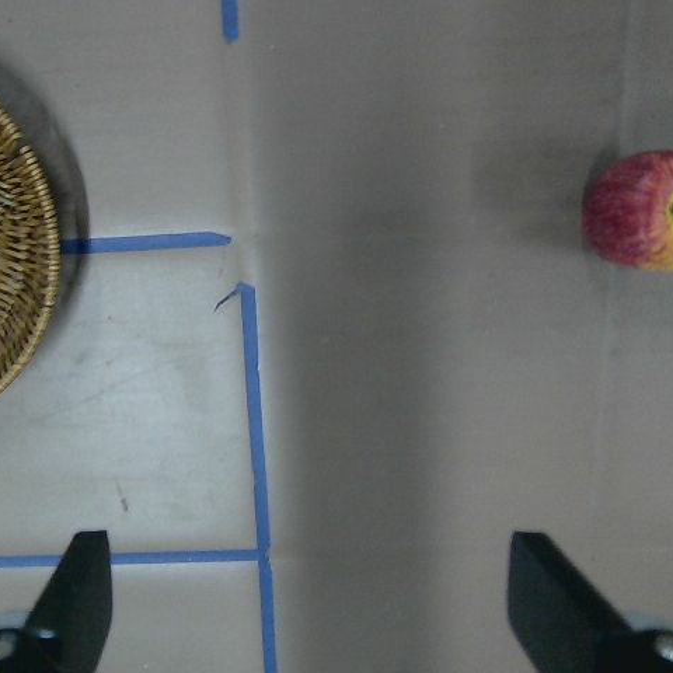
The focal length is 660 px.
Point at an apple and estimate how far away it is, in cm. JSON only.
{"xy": [635, 206], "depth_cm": 38.7}
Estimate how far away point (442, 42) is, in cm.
41.9
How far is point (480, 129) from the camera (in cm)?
43.3
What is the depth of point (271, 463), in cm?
49.6
